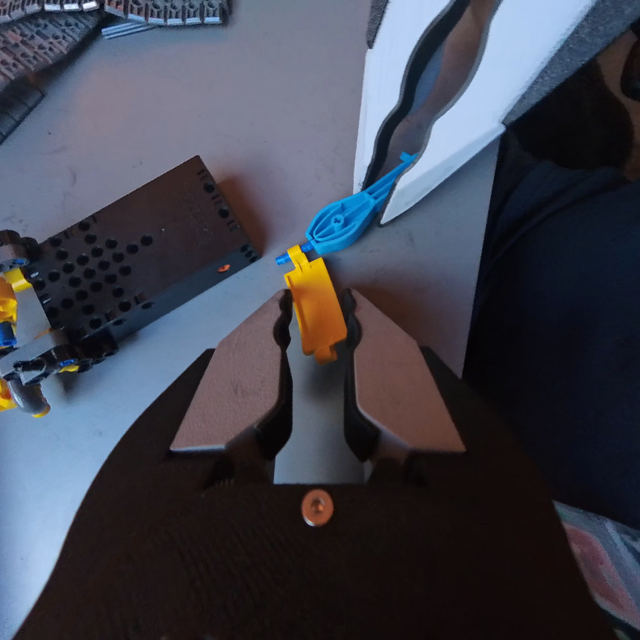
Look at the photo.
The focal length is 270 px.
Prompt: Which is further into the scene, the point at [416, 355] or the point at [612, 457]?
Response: point at [612, 457]

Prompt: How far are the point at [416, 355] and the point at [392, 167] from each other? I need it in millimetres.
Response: 126

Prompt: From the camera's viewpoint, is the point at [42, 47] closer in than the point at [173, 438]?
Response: no

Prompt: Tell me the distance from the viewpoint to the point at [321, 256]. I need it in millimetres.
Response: 156

